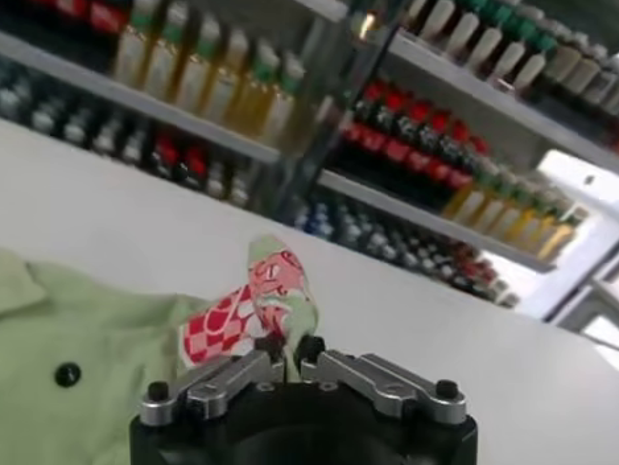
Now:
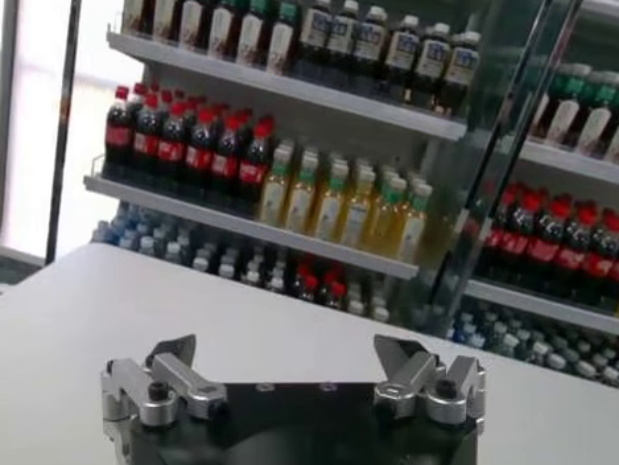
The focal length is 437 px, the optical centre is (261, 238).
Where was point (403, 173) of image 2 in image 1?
[279, 50]
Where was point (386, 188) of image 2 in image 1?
[257, 63]
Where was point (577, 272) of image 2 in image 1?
[420, 174]
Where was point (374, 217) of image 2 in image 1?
[242, 93]
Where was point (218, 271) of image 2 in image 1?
[63, 133]
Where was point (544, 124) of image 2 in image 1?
[421, 21]
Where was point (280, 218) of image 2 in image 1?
[139, 79]
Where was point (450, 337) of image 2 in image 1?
[303, 224]
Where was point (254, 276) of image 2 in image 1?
[107, 144]
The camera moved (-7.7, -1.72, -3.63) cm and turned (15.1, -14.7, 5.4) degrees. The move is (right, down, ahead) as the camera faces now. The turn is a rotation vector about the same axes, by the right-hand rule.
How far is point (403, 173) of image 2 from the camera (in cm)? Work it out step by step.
Match in image 1: (279, 50)
Lens distortion: small
Corrected for the turn = (279, 50) rotated by (-15.1, 14.7, -5.4) degrees = (378, 165)
Parallax in x = 378 - 403 = -25 px
Pixels from centre = 378 - 261 = 117 px
Depth = (focal length × move right - pixels from centre × move ahead) / parallax = (437 × (-7.7) - 117 × (-3.63)) / (-25) = (-3364.9 - (-424.71)) / (-25) = -2940.19 / (-25) = 117.6 cm
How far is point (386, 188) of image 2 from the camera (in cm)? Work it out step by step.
Match in image 1: (257, 63)
Lens distortion: small
Corrected for the turn = (257, 63) rotated by (-15.1, 14.7, -5.4) degrees = (358, 180)
Parallax in x = 358 - 386 = -28 px
Pixels from centre = 358 - 261 = 97 px
Depth = (focal length × move right - pixels from centre × move ahead) / parallax = (437 × (-7.7) - 97 × (-3.63)) / (-28) = (-3364.9 - (-352.11)) / (-28) = -3012.79 / (-28) = 107.6 cm
